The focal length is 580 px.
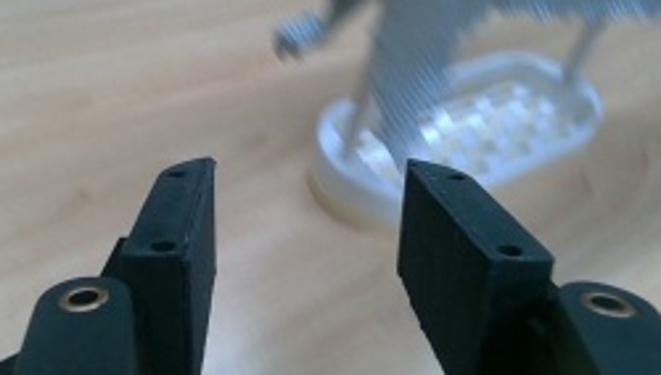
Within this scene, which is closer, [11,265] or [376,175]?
[11,265]

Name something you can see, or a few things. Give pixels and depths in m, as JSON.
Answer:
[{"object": "oval white rack", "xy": [471, 138], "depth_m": 0.295}]

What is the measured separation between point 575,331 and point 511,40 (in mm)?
371

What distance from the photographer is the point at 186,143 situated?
0.894 ft

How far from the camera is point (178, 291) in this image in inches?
2.92

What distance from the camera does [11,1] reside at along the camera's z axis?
0.337 metres

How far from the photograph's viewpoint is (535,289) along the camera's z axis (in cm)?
7.6

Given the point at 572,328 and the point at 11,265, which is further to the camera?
the point at 11,265

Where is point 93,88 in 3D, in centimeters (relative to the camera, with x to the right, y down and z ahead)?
(-12.6, -5.3, 29.1)

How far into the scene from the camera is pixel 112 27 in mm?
336

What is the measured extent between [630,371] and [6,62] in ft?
1.062

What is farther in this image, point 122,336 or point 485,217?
point 485,217

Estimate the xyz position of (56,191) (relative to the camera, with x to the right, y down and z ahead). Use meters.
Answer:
(-0.118, 0.002, 0.235)

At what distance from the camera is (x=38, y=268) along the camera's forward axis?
0.207m

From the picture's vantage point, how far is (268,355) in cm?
20.2

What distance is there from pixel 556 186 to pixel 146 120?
206mm

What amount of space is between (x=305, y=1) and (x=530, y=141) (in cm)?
18.7

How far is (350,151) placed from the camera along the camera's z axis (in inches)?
9.44
